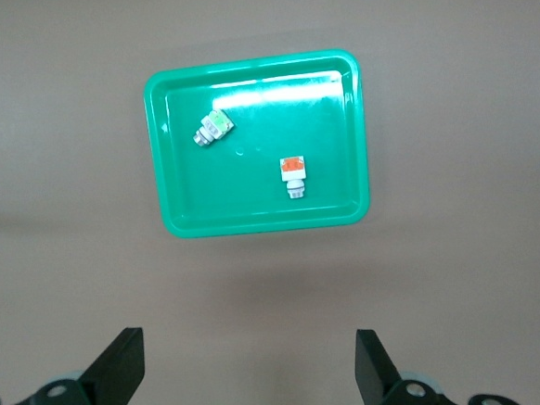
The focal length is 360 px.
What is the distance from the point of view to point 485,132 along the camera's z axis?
546 millimetres

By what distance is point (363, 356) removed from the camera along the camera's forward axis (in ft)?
0.448

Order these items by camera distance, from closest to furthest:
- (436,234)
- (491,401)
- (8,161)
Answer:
1. (491,401)
2. (436,234)
3. (8,161)

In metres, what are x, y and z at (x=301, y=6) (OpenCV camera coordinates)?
(0.047, -0.299, 0.541)

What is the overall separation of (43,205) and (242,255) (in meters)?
0.361

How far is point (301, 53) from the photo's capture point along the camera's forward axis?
0.532m

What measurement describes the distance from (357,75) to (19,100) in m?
0.556

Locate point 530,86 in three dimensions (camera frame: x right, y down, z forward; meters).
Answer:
(0.391, -0.174, 0.530)

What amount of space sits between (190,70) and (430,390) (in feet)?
1.771

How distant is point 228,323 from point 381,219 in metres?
0.318

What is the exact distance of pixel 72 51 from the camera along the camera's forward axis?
22.91 inches

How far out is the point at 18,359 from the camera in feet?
2.232

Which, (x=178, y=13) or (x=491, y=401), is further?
(x=178, y=13)

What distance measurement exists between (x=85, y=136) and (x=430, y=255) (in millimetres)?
603

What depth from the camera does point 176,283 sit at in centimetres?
62.8

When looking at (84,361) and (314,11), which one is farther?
(84,361)

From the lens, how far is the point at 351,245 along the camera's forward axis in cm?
59.1

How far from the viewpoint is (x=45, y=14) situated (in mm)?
576

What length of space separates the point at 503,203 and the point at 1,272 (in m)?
0.872

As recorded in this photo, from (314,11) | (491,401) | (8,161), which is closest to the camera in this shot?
(491,401)

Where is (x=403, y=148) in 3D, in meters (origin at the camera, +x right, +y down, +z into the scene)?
(0.209, -0.084, 0.560)

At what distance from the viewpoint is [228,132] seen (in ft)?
1.901
